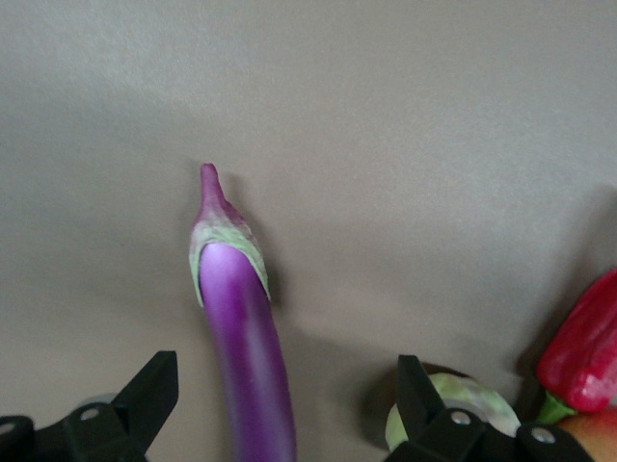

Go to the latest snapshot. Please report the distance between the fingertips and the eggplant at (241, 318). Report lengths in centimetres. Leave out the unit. 4.4
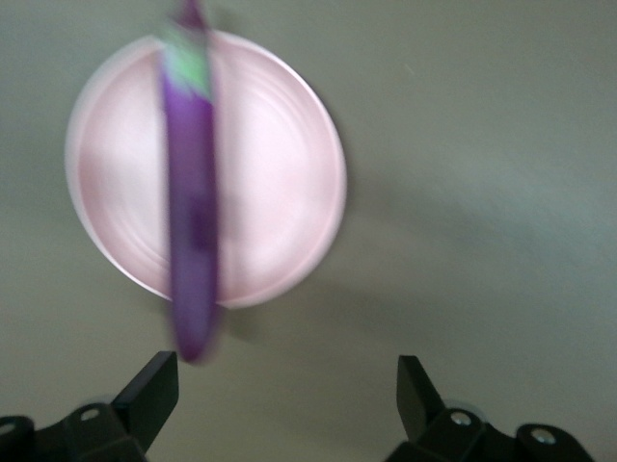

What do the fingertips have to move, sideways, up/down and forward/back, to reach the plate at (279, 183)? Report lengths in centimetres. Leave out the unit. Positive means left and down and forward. 1.4, -9.0, 13.5
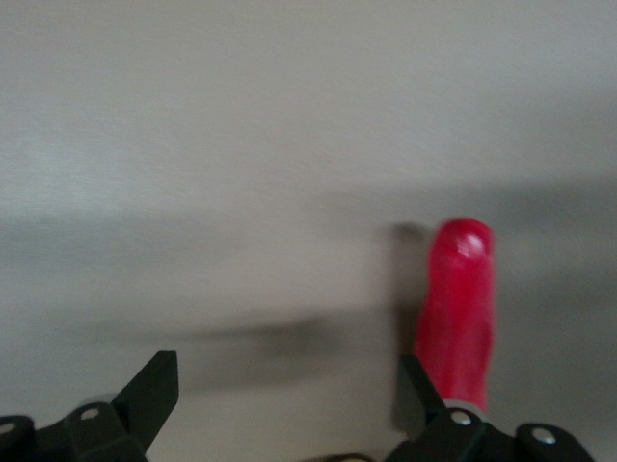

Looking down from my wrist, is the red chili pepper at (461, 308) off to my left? no
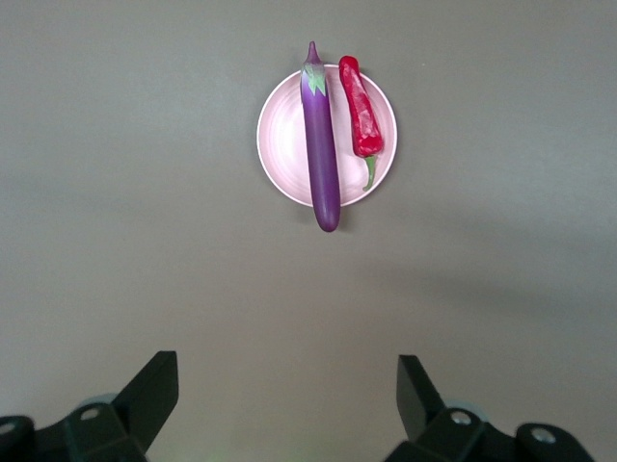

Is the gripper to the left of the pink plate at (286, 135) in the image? no
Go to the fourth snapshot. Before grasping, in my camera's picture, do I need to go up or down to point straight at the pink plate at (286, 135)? up
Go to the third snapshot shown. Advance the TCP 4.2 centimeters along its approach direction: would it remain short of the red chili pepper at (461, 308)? no
